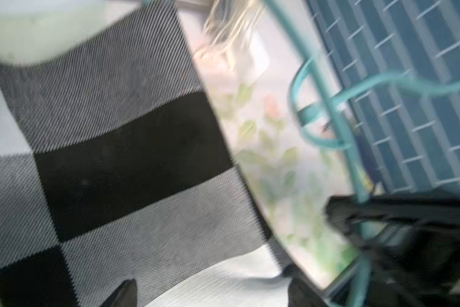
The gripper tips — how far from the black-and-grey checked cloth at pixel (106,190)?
5.3 in
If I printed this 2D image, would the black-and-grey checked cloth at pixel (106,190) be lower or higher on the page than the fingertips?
higher
